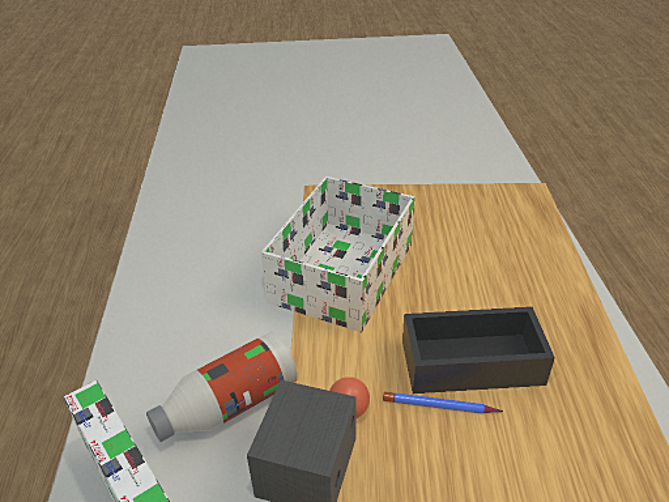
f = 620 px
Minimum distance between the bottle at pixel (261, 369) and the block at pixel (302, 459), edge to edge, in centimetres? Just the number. 2.1
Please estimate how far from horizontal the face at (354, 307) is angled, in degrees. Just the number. 90
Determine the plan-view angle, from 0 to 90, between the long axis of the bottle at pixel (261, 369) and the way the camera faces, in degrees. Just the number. 55
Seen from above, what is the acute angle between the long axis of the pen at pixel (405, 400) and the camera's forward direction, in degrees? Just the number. 79
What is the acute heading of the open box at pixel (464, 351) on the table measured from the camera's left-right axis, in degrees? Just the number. 4
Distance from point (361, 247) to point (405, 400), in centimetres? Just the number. 24.4
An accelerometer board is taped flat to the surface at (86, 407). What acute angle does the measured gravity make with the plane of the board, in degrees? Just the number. 90
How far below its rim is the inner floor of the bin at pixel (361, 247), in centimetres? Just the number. 7.2
